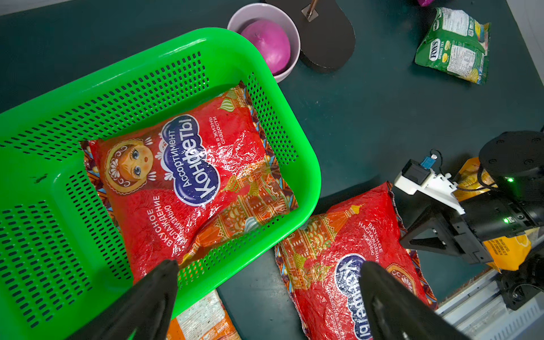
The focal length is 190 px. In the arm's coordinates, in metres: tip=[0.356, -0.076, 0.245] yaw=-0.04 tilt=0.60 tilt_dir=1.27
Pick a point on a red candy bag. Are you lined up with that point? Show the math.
Red candy bag: pixel (189, 171)
Going straight down, the gripper lands at: (249, 220)
Offset right in the picture: about -0.077 m
Offset up in the picture: about 0.060 m
Picture right, in the arm's axes = (cos(yaw), sin(yaw)) = (cos(-0.04), sin(-0.04)) = (0.999, -0.040)
Picture up, in the arm's axes = (-sin(yaw), cos(yaw)) = (0.040, 0.999)
Move = offset right * picture right + offset up * picture up = -0.077 * (0.999, -0.040) + 0.060 * (0.040, 0.999) = (-0.075, 0.063) m
New position = tip + move = (0.356, -0.076) + (-0.075, 0.063) = (0.281, -0.013) m
Length of the move = sqrt((-0.075)^2 + 0.063^2) = 0.098 m
Lined up (within 0.02 m)? 0.098 >= 0.02, so no
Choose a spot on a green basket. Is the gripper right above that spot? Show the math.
Green basket: pixel (65, 271)
Going straight down, the gripper lands at: (249, 220)
Offset right in the picture: about -0.237 m
Offset up in the picture: about -0.061 m
Picture right, in the arm's axes = (cos(yaw), sin(yaw)) = (cos(-0.04), sin(-0.04)) = (0.999, -0.040)
Picture up, in the arm's axes = (-sin(yaw), cos(yaw)) = (0.040, 0.999)
Move = offset right * picture right + offset up * picture up = -0.237 * (0.999, -0.040) + (-0.061) * (0.040, 0.999) = (-0.239, -0.051) m
New position = tip + move = (0.356, -0.076) + (-0.239, -0.051) = (0.117, -0.127) m
Length of the move = sqrt((-0.239)^2 + (-0.051)^2) = 0.244 m
Lined up (within 0.02 m)? 0.244 >= 0.02, so no
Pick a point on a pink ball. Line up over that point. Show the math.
Pink ball: pixel (265, 33)
Going straight down, the gripper lands at: (249, 220)
Offset right in the picture: about 0.022 m
Offset up in the picture: about 0.247 m
Picture right, in the arm's axes = (cos(yaw), sin(yaw)) = (cos(-0.04), sin(-0.04)) = (0.999, -0.040)
Picture up, in the arm's axes = (-sin(yaw), cos(yaw)) = (0.040, 0.999)
Move = offset right * picture right + offset up * picture up = 0.022 * (0.999, -0.040) + 0.247 * (0.040, 0.999) = (0.032, 0.246) m
New position = tip + move = (0.356, -0.076) + (0.032, 0.246) = (0.388, 0.170) m
Length of the move = sqrt(0.032^2 + 0.246^2) = 0.248 m
Already lined up (within 0.02 m)? 0.248 >= 0.02, so no
